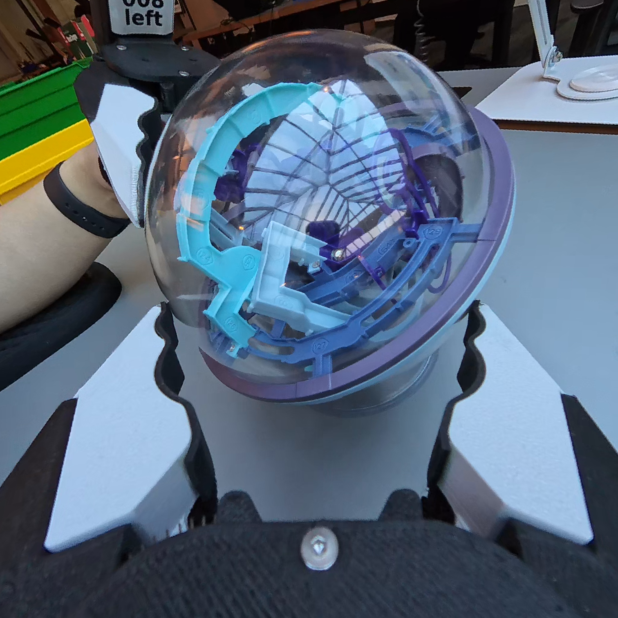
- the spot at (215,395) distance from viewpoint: 24 cm
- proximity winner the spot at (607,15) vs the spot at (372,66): the spot at (372,66)
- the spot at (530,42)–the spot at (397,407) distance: 318 cm
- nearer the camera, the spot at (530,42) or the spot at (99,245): the spot at (99,245)
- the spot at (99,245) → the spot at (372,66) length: 31 cm
